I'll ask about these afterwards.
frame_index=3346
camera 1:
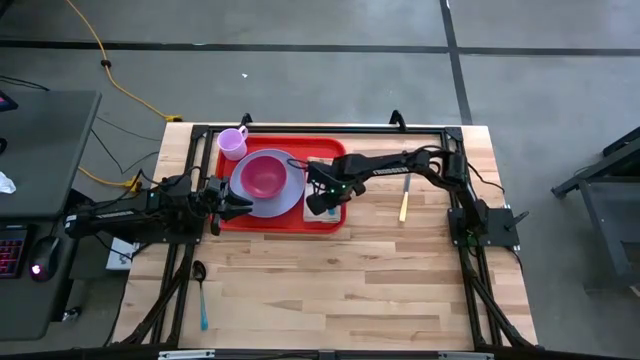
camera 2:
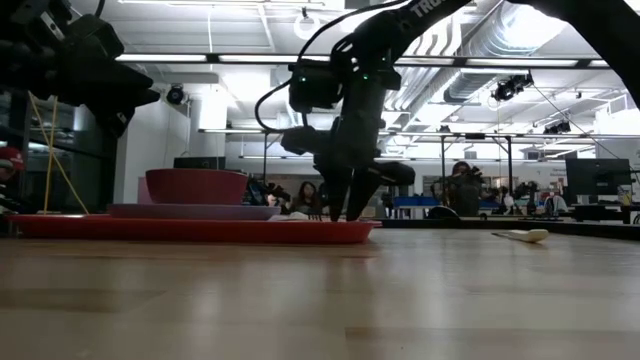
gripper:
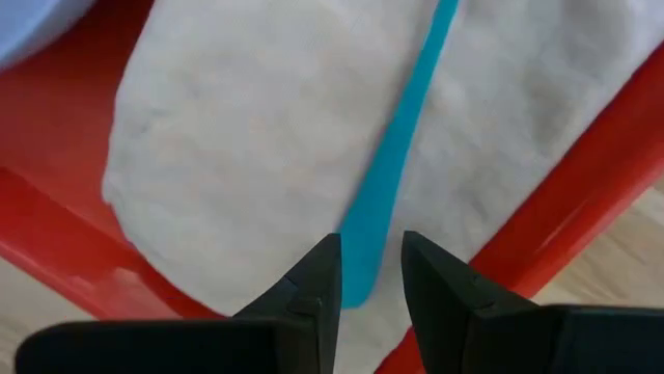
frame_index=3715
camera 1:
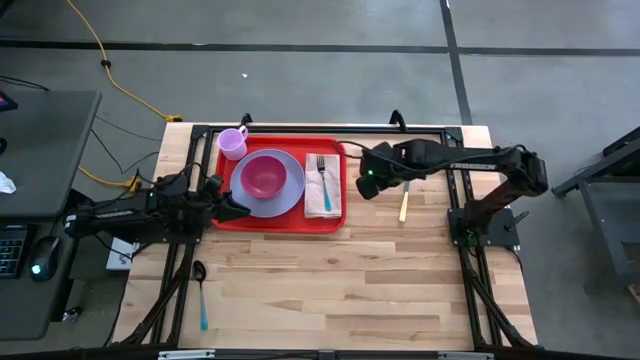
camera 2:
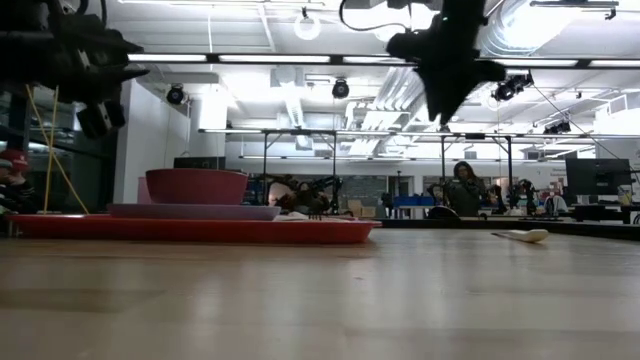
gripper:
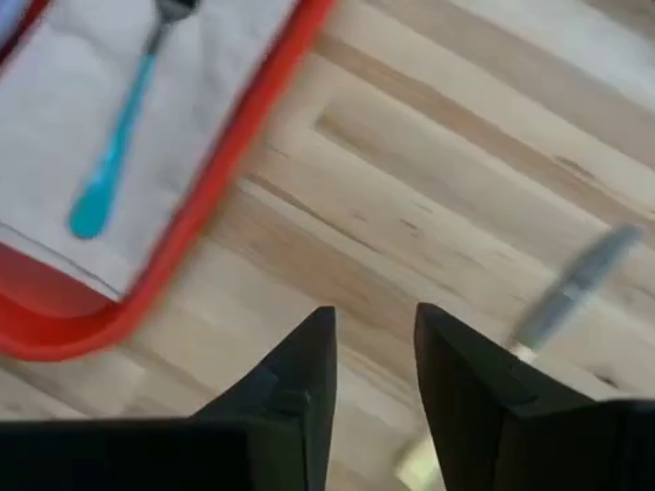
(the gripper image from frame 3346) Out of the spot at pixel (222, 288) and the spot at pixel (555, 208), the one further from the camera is the spot at pixel (222, 288).
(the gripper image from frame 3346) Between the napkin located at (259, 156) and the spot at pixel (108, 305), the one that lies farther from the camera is the spot at pixel (108, 305).
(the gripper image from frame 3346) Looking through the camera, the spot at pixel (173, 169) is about 11 centimetres away.
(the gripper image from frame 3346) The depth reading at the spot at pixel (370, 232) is 11 centimetres.
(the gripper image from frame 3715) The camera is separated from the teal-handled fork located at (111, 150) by 26 centimetres.
